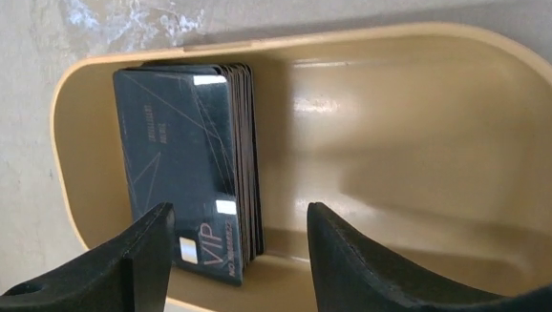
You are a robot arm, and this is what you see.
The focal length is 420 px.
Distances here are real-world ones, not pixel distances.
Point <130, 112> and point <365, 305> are twelve centimetres apart.
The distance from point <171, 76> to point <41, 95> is fourteen centimetres.
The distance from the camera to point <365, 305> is eight centimetres.
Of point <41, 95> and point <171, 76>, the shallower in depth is point <171, 76>.
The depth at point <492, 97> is thirteen centimetres.
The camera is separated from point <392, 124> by fifteen centimetres.
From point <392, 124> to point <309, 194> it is four centimetres.
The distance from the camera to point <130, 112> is seventeen centimetres.
